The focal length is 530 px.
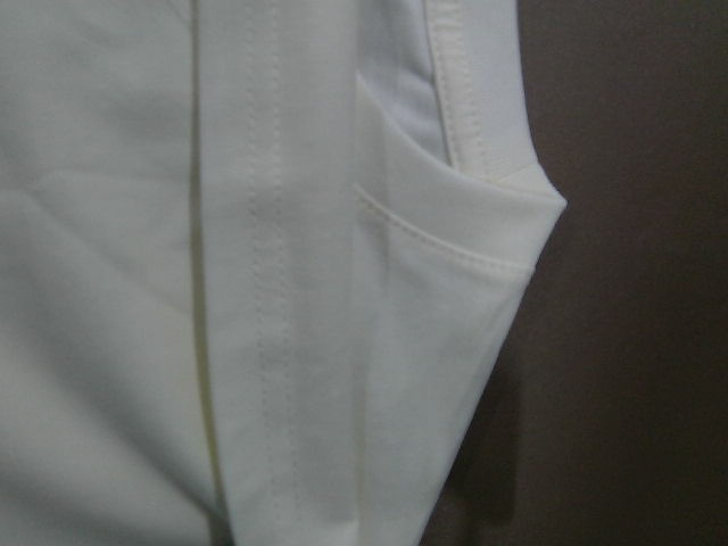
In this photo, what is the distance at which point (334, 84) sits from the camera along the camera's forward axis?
0.472 feet

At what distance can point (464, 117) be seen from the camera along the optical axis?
5.99 inches

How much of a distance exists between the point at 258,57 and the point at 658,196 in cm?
12.9

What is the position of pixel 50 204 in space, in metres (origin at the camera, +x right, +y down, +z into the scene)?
(-0.078, -0.017, 0.130)

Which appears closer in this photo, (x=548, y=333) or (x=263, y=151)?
(x=263, y=151)

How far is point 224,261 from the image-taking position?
139mm

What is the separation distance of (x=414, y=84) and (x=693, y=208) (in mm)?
100

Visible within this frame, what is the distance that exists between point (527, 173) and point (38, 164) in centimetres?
13.2

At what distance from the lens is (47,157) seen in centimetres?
12.9

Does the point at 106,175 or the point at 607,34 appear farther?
the point at 607,34

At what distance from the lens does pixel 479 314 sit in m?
0.16

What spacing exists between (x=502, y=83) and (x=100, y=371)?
5.33 inches

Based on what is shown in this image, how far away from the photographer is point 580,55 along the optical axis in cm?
16.0

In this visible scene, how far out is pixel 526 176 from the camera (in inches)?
6.19

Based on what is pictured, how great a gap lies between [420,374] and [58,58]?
0.12 meters

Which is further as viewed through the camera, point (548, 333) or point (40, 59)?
point (548, 333)

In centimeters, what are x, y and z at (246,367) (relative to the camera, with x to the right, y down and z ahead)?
(-3.2, 2.6, 14.1)

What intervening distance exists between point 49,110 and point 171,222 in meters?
0.04

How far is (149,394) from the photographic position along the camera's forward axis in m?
0.14

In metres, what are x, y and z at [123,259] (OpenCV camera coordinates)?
(-0.062, -0.003, 0.134)

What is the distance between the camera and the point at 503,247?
15.7 centimetres
